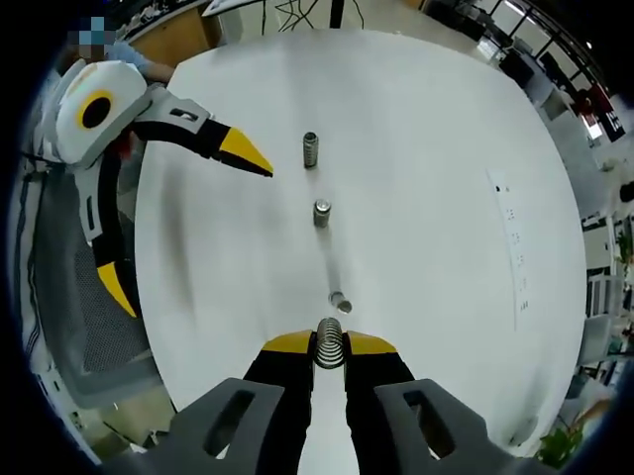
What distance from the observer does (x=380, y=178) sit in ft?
0.80

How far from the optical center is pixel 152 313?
0.20 meters

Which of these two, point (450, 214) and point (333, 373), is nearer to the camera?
point (333, 373)

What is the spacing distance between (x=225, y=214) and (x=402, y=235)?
8.27 inches

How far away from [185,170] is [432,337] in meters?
0.39

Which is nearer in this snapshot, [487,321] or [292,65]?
[487,321]

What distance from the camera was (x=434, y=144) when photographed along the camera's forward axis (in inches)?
10.30

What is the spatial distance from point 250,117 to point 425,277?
31.9 centimetres

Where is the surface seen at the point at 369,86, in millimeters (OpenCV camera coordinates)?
(72, -257, 273)

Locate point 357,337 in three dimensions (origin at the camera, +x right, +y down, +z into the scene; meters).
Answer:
(0.016, 0.051, 0.100)

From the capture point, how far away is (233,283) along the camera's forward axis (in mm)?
214

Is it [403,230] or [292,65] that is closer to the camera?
[403,230]

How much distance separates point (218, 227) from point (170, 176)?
0.399 ft

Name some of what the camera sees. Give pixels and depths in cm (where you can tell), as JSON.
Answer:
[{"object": "bare pin", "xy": [339, 300]}, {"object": "spring", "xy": [329, 352], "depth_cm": 9.9}]

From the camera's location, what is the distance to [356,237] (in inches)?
9.08

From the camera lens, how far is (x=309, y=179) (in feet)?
0.78

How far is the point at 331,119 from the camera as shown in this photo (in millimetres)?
255

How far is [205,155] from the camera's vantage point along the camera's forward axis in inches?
5.20
